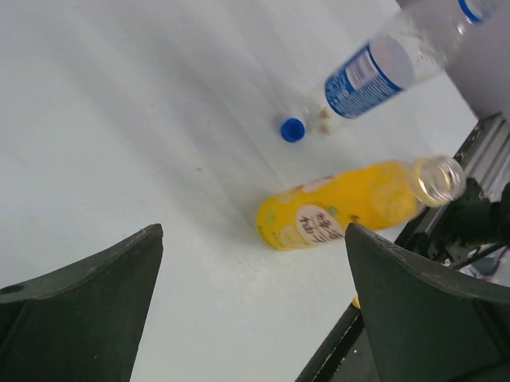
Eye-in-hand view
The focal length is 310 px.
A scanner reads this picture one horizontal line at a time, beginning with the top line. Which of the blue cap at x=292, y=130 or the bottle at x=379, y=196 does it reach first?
The blue cap

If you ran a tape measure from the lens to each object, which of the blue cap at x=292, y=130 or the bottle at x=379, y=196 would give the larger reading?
The blue cap

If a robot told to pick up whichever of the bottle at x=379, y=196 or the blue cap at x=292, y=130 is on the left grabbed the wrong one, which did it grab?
The bottle

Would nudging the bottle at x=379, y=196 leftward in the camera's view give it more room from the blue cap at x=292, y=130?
No

